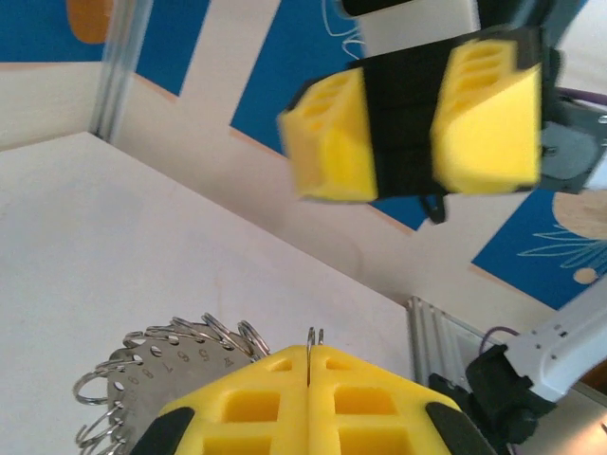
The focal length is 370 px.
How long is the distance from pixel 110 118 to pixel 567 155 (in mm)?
768

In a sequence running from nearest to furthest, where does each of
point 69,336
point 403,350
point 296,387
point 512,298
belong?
point 296,387 < point 69,336 < point 403,350 < point 512,298

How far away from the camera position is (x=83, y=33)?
0.60 m

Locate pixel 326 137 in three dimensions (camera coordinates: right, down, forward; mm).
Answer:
(7, -28, 118)

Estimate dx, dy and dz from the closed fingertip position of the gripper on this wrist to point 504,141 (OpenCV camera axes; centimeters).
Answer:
(5.4, -5.8, 0.9)

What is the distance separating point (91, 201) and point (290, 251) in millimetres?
337

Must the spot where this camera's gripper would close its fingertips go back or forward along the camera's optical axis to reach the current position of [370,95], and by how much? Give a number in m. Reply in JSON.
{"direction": "forward", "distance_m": 0.081}

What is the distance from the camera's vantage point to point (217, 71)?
681mm

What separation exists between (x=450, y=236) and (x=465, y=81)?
652 mm

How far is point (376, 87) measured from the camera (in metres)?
0.17

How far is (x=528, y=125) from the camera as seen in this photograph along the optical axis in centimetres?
10.4

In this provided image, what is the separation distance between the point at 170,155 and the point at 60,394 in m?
0.53

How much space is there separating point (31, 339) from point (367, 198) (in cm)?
36.8

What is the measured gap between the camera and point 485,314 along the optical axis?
2.529ft

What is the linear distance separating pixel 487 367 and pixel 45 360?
48.3 cm

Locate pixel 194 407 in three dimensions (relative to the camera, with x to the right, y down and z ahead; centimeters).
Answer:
(-1.9, 3.1, 6.4)

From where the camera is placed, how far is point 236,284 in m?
0.56

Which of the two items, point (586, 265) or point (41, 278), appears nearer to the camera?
point (41, 278)

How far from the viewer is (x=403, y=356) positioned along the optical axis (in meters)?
0.60

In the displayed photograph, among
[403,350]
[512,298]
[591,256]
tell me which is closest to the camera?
[403,350]

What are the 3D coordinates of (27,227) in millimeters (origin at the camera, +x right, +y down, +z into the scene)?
(-345, 0, 459)

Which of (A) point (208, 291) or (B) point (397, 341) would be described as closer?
(A) point (208, 291)

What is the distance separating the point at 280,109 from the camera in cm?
68.6

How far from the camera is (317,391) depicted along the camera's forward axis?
2.69 inches

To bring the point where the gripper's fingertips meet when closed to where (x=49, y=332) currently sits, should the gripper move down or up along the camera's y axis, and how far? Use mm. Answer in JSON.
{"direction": "down", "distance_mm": 70}

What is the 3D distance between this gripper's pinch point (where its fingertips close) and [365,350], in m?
0.51

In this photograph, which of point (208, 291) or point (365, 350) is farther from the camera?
point (365, 350)
